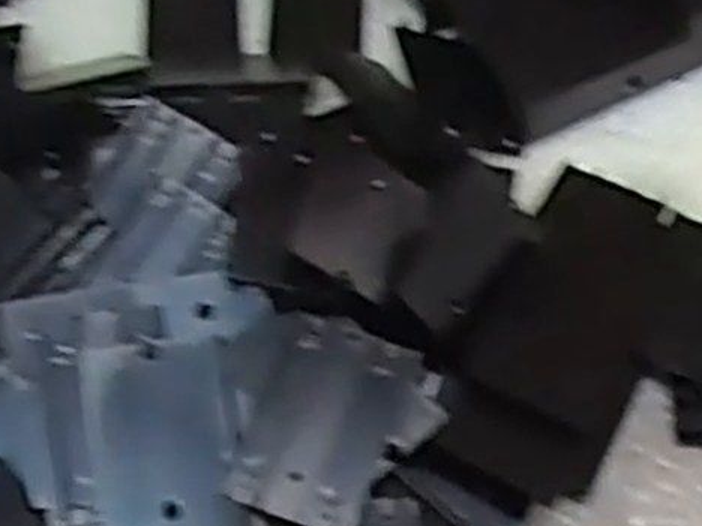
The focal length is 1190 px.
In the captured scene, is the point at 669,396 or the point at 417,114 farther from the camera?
the point at 417,114

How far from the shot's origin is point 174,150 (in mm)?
353

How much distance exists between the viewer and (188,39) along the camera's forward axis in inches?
16.56

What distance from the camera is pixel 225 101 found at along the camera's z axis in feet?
1.245

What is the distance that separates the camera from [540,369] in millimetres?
331

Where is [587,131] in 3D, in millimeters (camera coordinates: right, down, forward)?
(78, -44, 396)

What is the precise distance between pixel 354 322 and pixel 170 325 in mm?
50

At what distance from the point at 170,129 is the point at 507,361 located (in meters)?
0.121

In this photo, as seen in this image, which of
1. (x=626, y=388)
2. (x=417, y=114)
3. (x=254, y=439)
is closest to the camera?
(x=254, y=439)

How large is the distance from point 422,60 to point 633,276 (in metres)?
0.104

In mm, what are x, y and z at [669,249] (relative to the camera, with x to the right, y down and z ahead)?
(97, -4, 364)

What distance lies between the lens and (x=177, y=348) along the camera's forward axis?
31.7 cm

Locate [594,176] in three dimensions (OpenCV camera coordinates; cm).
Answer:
(7.7, -2.8, 37.8)

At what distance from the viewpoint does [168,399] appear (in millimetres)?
311

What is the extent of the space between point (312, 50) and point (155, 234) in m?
0.110

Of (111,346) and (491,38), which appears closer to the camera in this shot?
(111,346)

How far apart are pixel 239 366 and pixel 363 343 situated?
3.4 cm

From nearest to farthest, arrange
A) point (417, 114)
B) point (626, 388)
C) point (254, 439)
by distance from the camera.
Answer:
point (254, 439) → point (626, 388) → point (417, 114)

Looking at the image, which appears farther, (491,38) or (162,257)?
(491,38)

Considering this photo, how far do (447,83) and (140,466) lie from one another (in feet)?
0.547

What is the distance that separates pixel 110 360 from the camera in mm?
313

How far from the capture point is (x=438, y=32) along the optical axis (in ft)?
1.372

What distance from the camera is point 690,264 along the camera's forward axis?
0.361m
